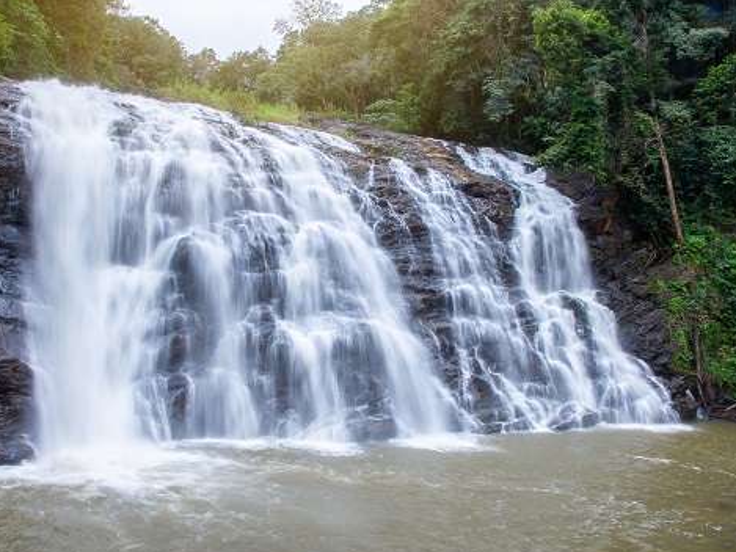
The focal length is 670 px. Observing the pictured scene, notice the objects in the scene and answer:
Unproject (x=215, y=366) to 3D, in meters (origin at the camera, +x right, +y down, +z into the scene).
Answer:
(-2.36, 1.39, 10.38)

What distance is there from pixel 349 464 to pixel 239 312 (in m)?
3.68

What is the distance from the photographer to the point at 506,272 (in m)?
14.8

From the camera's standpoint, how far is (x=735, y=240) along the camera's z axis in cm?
1642

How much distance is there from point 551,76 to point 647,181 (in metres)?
4.06

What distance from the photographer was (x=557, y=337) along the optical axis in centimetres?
1367

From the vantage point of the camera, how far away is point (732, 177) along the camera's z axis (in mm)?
16791

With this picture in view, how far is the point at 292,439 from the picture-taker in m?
9.97

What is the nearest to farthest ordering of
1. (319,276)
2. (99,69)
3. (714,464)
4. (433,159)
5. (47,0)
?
1. (714,464)
2. (319,276)
3. (433,159)
4. (47,0)
5. (99,69)

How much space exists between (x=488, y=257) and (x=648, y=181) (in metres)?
5.68

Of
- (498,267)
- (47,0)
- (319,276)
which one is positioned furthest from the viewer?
(47,0)

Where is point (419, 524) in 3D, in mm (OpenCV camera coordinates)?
(481, 2335, 6420)

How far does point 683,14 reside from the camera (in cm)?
1922

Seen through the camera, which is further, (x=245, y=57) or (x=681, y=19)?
(x=245, y=57)

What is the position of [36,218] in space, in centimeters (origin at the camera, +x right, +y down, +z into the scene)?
(-532, -92, 1063)

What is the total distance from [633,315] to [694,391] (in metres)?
2.13

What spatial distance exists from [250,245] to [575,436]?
6325 mm

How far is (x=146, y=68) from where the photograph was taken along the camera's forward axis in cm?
3440

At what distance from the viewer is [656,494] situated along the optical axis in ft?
25.0

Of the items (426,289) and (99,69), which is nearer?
(426,289)

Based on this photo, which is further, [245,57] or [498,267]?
[245,57]

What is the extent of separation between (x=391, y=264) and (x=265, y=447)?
5.20 metres

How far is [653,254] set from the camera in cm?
1649
